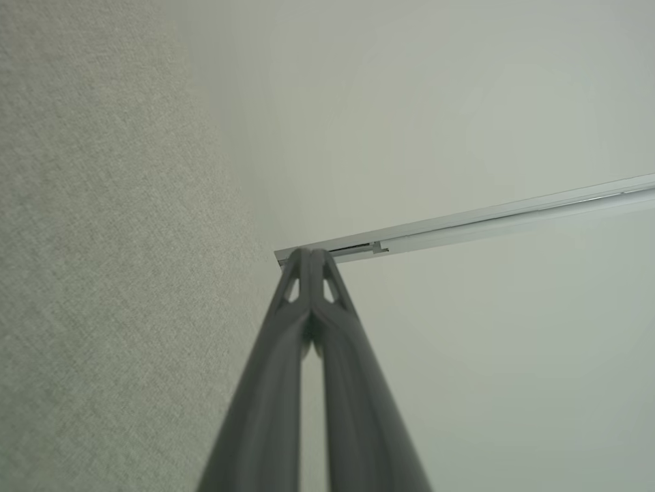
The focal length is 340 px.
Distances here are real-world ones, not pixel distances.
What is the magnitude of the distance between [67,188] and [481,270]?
73.7 cm

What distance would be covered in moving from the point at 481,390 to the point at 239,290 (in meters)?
0.729

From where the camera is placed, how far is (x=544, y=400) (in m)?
0.782

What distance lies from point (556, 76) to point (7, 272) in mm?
759

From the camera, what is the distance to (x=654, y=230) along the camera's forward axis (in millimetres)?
621

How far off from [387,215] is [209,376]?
555 mm

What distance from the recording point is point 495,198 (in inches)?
27.20

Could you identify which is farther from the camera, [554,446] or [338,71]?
[554,446]

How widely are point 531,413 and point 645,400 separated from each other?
0.791 feet

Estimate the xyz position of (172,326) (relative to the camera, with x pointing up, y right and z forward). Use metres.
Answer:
(-0.052, -0.100, 0.214)

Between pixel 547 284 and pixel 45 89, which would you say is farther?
pixel 547 284

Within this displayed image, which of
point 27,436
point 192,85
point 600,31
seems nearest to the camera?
point 27,436

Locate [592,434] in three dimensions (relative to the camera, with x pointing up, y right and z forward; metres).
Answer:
(-0.442, 0.622, 0.784)

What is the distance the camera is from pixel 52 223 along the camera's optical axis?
5.95 inches

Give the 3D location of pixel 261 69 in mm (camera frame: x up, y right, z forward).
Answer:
(330, -123, 609)

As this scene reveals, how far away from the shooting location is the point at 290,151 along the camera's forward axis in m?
0.676

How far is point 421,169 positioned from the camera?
2.209ft

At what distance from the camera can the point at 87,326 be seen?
0.159 m

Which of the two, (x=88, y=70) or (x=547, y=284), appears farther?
(x=547, y=284)

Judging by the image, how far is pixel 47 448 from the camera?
131 mm

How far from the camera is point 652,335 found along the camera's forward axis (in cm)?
68.9

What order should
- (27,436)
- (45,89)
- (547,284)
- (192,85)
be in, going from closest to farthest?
(27,436) → (45,89) → (192,85) → (547,284)

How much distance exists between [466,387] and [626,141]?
2.004 ft
